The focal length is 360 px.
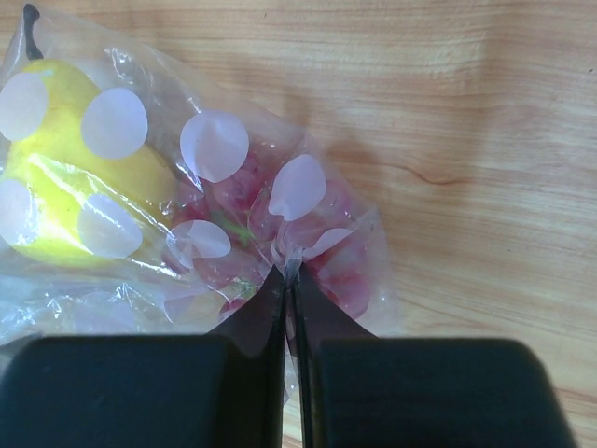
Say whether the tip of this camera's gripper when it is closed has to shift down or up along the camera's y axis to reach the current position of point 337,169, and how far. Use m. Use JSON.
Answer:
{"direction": "up", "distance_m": 0.043}

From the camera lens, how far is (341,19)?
13.6 centimetres

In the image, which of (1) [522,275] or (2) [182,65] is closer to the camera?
(1) [522,275]

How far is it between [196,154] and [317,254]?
62 millimetres

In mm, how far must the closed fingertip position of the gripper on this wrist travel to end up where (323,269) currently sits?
13

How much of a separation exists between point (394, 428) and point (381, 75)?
5.27 inches

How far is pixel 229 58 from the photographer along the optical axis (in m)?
0.159

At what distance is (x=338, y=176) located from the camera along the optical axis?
0.505 feet

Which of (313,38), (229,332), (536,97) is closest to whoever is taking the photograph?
(229,332)

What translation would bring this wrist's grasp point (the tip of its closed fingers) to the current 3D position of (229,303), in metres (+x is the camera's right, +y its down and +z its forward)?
(-0.027, 0.014, 0.005)

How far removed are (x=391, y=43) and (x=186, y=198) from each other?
0.100 meters

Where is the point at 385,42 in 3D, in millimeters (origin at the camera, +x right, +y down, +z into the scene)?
(34, -67, 133)

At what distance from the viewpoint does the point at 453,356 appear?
0.032 meters

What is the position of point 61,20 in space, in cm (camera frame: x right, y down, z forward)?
(-11.4, -9.9, 17.5)

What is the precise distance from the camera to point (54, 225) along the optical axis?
145 mm

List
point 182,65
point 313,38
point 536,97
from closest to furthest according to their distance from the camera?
point 536,97
point 313,38
point 182,65

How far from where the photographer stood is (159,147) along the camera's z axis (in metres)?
0.148

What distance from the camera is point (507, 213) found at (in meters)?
0.137

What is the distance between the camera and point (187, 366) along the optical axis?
0.032 metres

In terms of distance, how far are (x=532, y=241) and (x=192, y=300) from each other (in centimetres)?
14.1

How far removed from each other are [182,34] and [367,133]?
0.096m

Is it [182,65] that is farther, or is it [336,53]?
[182,65]

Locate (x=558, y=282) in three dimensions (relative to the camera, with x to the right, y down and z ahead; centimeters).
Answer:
(10.3, 2.3, 13.9)

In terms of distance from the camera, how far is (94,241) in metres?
0.146

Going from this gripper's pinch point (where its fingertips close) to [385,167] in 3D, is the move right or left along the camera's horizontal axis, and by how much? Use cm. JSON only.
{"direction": "right", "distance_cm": 3.9}

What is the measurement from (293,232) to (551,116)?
0.099m
